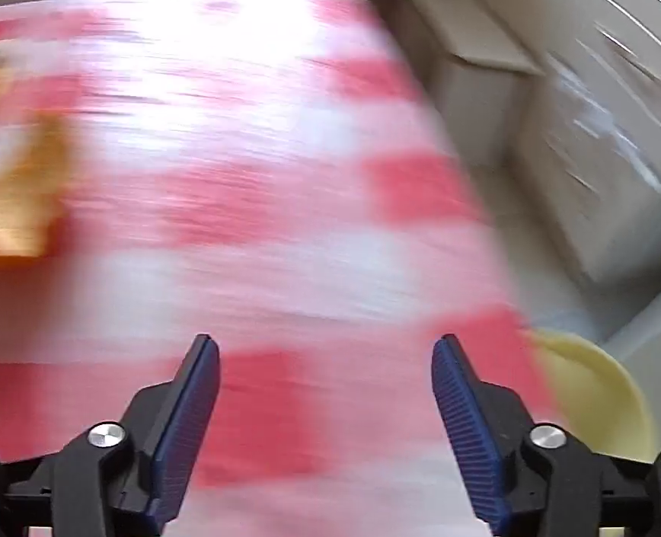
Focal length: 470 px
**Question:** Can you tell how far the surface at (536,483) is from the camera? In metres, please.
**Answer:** 0.071 m

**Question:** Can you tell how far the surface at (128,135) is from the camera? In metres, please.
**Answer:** 0.261 m

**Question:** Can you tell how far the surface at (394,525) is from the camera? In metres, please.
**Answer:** 0.157 m

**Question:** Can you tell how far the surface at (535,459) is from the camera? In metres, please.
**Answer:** 0.074 m

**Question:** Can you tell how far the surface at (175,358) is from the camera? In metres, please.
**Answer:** 0.188 m

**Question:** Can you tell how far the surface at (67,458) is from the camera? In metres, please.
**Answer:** 0.069 m

